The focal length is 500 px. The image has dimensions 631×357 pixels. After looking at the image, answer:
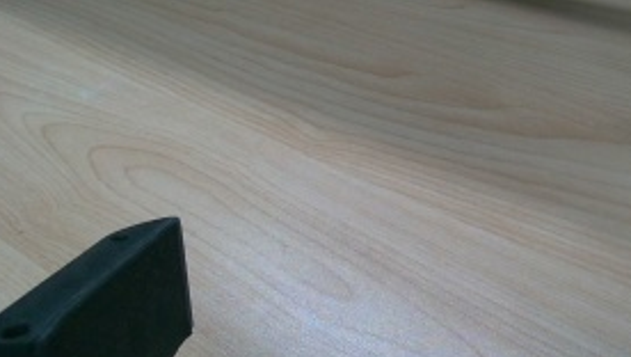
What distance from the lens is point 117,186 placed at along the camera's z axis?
0.251 m

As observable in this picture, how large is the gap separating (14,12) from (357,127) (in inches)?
11.47

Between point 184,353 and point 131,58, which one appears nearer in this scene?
point 184,353

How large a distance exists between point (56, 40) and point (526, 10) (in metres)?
0.361

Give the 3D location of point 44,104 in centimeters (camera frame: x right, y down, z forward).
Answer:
(-15.3, -4.2, 30.8)

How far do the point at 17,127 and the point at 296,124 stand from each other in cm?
14.9

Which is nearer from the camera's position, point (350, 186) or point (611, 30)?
point (350, 186)

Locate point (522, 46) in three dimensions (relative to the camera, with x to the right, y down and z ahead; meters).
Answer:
(0.154, -0.098, 0.356)

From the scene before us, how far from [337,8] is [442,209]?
241 millimetres

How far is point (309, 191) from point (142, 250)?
16.4cm

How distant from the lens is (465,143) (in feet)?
0.877

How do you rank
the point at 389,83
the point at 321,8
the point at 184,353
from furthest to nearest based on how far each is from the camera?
the point at 321,8 > the point at 389,83 > the point at 184,353

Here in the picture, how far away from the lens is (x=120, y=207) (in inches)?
9.42

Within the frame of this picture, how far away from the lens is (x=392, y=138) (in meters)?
0.273

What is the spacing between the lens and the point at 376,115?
11.43 inches

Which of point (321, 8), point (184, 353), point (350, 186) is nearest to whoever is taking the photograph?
point (184, 353)

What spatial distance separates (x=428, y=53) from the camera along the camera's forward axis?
1.145 ft

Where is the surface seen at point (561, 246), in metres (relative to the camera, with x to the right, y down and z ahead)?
(0.109, 0.030, 0.208)

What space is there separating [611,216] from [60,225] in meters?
0.251

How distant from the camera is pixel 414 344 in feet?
0.578

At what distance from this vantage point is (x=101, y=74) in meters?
0.333

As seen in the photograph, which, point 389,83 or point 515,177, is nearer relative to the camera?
point 515,177

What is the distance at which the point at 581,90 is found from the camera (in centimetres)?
30.8
